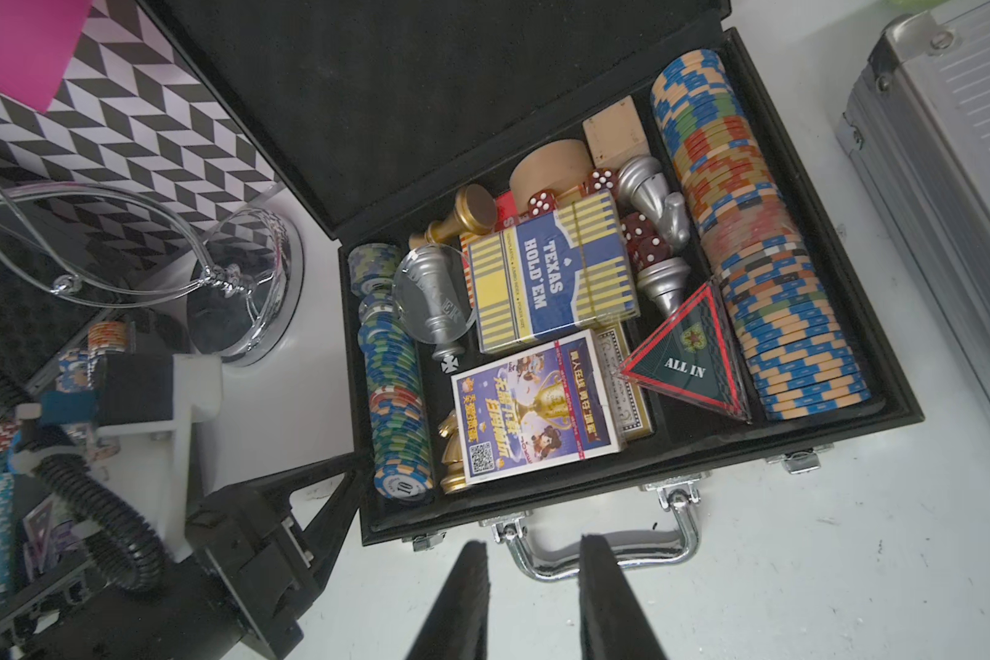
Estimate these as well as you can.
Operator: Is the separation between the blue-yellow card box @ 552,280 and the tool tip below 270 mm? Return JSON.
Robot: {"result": true}
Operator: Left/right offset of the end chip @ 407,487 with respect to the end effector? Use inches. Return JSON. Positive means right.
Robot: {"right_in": -2.1}
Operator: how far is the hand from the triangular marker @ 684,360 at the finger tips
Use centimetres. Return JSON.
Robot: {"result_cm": 13.4}
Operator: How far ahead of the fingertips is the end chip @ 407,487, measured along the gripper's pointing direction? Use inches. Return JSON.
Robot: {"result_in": 4.4}
